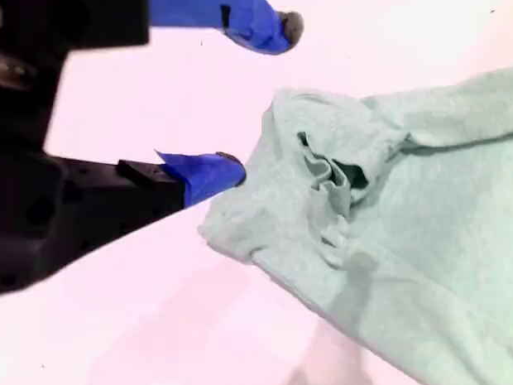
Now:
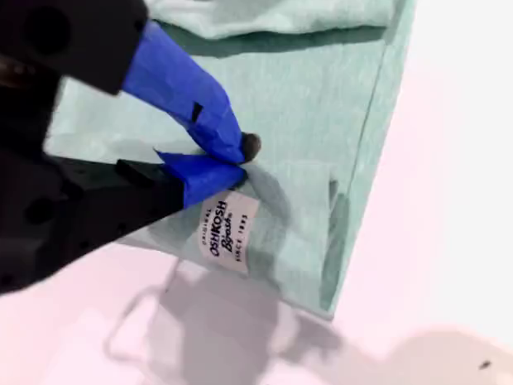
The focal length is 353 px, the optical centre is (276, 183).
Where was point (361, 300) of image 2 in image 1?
out of view
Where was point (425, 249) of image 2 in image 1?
out of view
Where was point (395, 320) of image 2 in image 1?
out of view
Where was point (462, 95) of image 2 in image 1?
out of view
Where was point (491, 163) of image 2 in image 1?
out of view
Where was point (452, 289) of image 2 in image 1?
out of view
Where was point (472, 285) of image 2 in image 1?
out of view
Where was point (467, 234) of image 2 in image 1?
out of view
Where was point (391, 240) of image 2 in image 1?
out of view
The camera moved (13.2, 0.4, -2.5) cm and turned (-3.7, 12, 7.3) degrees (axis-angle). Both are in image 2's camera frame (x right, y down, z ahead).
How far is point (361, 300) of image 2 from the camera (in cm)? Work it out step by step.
Match in image 1: out of view, so can't triangulate
Depth ≈ 11.1 cm
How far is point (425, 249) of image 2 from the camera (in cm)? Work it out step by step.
Match in image 1: out of view, so can't triangulate
Depth ≈ 10.5 cm
